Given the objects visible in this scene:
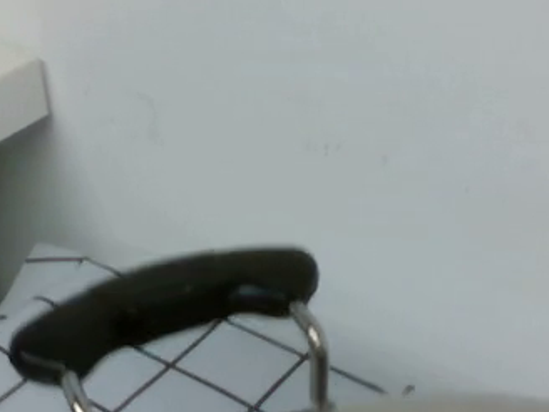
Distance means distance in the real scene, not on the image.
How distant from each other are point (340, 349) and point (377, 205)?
75 mm

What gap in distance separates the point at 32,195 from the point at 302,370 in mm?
232

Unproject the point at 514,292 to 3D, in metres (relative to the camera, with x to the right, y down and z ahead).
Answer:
(0.100, 0.037, 0.436)

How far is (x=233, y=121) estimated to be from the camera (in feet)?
1.61

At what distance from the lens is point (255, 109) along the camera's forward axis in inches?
18.83

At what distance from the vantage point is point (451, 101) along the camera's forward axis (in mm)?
417

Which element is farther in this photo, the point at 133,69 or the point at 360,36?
the point at 133,69

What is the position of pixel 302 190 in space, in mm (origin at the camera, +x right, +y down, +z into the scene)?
(13, -7, 480)

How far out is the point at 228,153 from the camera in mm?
498

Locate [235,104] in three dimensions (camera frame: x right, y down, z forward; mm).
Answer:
(-19, -48, 485)

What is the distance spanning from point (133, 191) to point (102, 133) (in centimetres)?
3.5

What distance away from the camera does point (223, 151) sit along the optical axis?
1.641 feet

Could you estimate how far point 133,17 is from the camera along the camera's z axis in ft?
1.64

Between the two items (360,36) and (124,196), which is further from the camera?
(124,196)

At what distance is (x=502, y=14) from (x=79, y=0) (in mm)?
224

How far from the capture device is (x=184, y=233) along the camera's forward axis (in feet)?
1.76

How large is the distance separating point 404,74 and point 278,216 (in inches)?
4.09

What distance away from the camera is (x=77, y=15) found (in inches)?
20.60

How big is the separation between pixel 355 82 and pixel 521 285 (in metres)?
0.11

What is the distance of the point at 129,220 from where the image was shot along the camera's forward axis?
0.56m

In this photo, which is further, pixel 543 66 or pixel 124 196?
pixel 124 196
